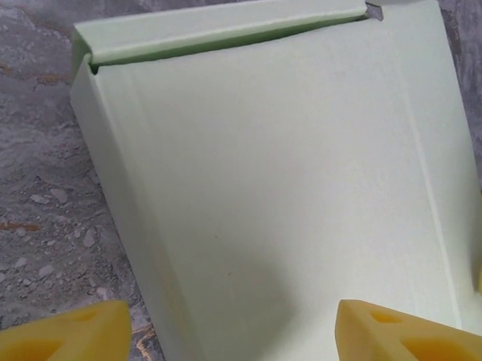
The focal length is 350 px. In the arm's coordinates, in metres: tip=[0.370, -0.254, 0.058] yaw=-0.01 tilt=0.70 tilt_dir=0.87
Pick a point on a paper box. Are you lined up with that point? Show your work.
Paper box: pixel (278, 142)
Going straight down, the gripper lands at: (232, 320)
Error right in the picture ≈ 0.014 m
Error up in the picture ≈ 0.048 m
Picture right, in the arm's axes = (cos(yaw), sin(yaw)) = (cos(-0.01), sin(-0.01)) = (1.000, -0.010)
Picture up, in the arm's axes = (-sin(yaw), cos(yaw)) = (0.010, 1.000)
Move = error right * picture right + error up * picture up = 0.014 * (1.000, -0.010) + 0.048 * (0.010, 1.000) = (0.014, 0.048) m
Goal = tip + move = (0.370, -0.254) + (0.014, 0.048) = (0.384, -0.206) m
Length of the move = sqrt(0.014^2 + 0.048^2) = 0.050 m
Lined up (within 0.02 m)? 0.050 >= 0.02, so no
